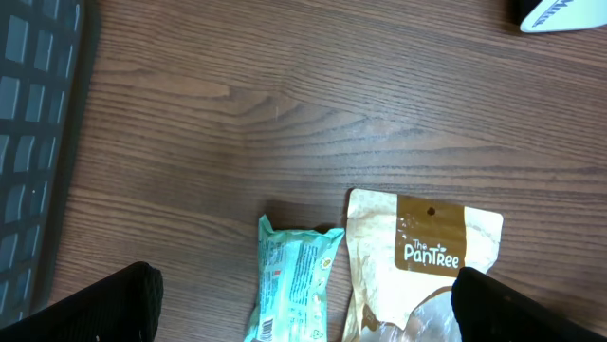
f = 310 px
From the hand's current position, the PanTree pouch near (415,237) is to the right.
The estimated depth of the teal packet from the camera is 267 mm.
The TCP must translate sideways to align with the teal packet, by 7 mm to the left.
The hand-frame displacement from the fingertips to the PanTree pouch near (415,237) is 100 mm to the right, 101 mm down and 150 mm forward.
